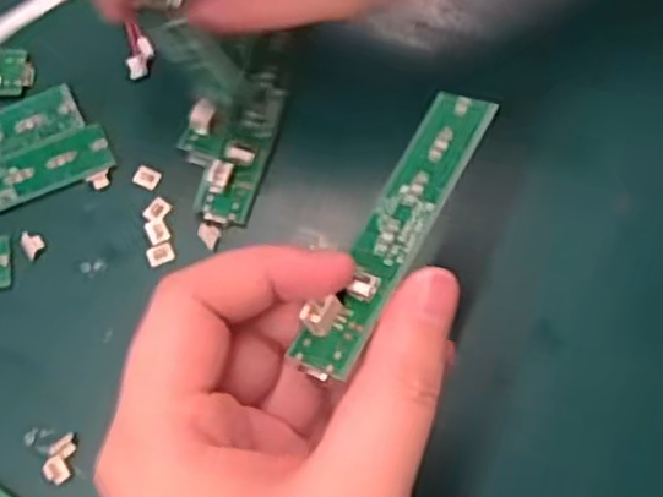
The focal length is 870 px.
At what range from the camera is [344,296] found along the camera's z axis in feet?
0.687

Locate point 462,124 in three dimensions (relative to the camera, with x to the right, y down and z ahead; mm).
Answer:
(35, -33, 227)

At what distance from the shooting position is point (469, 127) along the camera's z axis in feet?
0.741

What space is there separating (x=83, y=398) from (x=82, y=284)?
0.122ft

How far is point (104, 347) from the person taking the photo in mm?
285

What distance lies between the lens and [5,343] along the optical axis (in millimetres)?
285

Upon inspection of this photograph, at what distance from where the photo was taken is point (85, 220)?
297mm

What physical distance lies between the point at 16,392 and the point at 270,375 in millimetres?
109

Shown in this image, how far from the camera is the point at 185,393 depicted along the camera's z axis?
0.602ft

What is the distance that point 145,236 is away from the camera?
295mm

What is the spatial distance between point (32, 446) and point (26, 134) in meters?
0.105

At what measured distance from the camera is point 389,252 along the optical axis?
0.700 feet

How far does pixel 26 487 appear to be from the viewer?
26.8 cm

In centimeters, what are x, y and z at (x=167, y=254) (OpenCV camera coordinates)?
(-5.3, 0.2, 29.3)

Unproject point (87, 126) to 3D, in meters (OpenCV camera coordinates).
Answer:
(-0.083, -0.042, 0.307)
